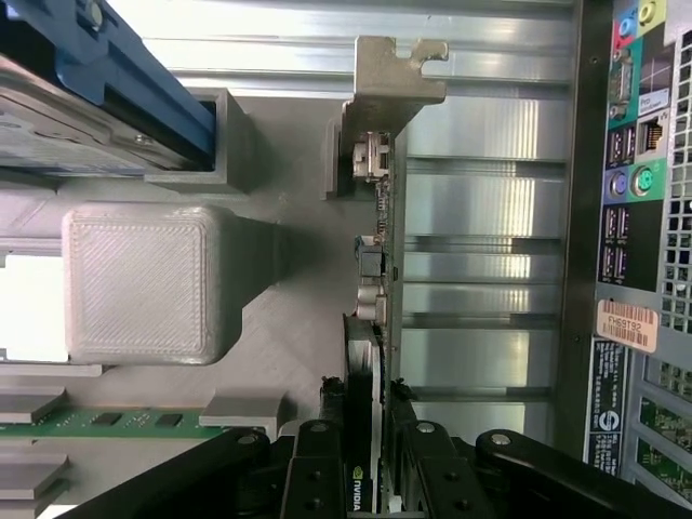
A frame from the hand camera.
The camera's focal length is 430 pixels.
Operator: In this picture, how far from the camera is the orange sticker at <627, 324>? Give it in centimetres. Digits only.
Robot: 18.4
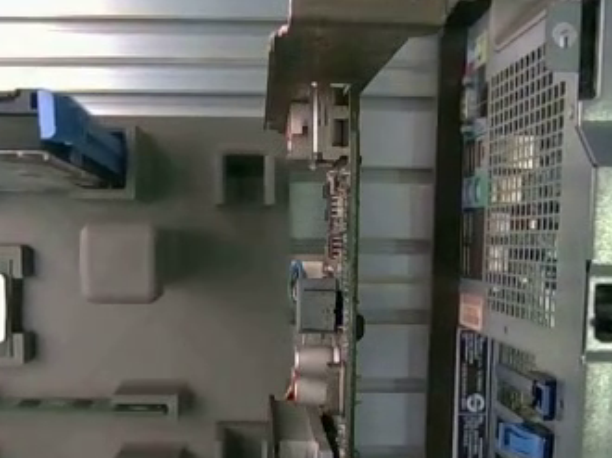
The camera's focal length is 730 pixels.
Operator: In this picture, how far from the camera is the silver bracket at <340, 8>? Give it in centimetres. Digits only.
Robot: 11.2
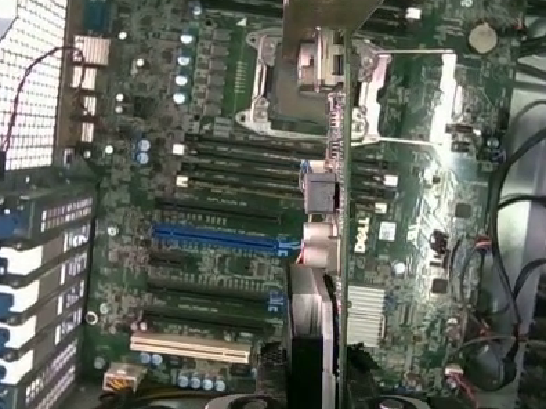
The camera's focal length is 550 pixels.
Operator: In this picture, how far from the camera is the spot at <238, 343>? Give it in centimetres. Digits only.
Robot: 40.3
